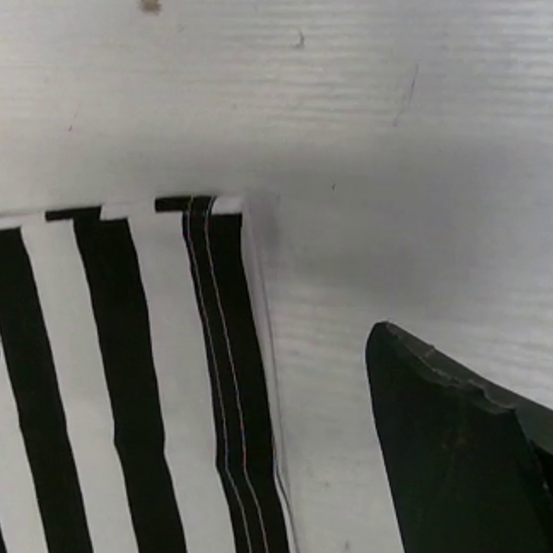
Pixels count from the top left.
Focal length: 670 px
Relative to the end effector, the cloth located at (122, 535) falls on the left.
